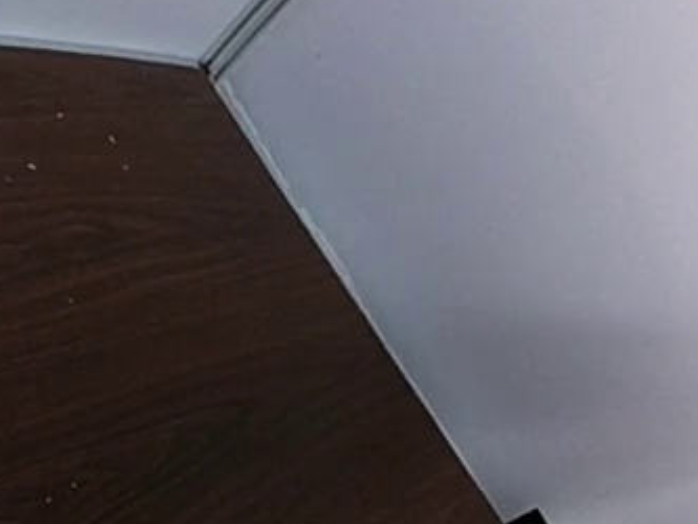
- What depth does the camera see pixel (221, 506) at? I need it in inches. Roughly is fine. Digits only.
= 19
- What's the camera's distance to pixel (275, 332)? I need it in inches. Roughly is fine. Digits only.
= 26
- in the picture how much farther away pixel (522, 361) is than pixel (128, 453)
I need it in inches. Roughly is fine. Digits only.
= 12
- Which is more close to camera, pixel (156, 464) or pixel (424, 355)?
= pixel (156, 464)
